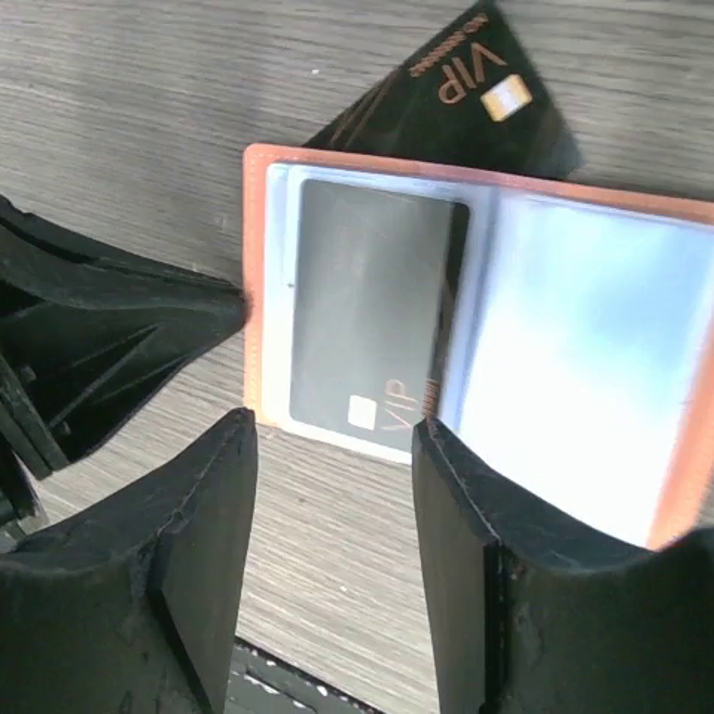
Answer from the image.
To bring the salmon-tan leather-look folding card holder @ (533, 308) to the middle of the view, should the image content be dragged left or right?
left
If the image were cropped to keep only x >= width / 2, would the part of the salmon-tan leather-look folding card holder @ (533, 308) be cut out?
no
